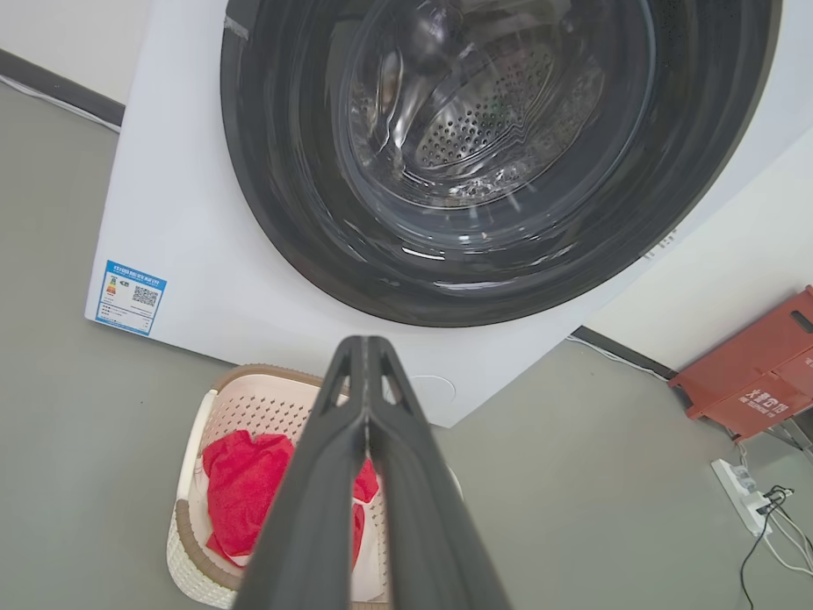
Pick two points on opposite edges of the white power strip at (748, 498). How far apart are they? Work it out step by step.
Real size ~ 22.0 cm
Opposite edges: (727, 462), (763, 525)
Apparent size = sqrt((763 - 727)**2 + (525 - 462)**2) = 73 px
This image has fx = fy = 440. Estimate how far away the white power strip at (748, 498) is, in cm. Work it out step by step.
Distance from the camera = focal length * real size / apparent size = 440 * 22.0 / 73 = 132.6 cm
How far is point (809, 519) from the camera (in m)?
1.637
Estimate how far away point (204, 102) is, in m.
0.412
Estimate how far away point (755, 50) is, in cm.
37.3
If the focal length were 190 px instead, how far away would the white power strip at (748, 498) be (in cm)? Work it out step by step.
Distance from the camera = focal length * real size / apparent size = 190 * 22.0 / 73 = 57.3 cm
